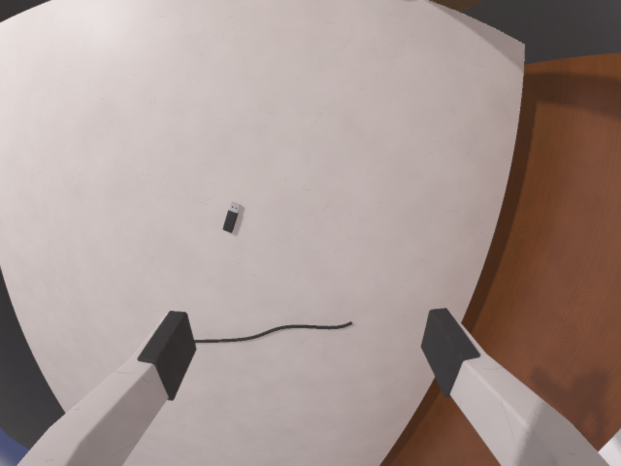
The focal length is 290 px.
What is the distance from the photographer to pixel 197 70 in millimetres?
319

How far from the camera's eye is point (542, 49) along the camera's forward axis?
36.18 inches

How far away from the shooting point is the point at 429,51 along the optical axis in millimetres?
326

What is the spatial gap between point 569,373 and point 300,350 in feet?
1.496

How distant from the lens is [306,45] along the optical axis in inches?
12.55

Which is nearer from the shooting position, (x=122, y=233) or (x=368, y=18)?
(x=368, y=18)

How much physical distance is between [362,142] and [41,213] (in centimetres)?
55.3

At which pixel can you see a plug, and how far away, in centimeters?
[231,217], 38.3 centimeters

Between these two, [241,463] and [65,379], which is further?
[241,463]

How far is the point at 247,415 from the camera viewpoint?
538mm

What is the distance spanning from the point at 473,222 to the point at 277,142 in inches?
12.79

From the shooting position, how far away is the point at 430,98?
350mm

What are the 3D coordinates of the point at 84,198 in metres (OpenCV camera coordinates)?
(-0.356, -0.054, 0.362)

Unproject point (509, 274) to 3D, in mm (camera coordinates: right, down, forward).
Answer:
(389, 80, 472)

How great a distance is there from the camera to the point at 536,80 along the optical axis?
15.33 inches

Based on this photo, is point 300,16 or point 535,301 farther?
point 535,301

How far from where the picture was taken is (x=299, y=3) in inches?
11.69

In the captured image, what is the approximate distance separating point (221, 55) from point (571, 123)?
1.798ft
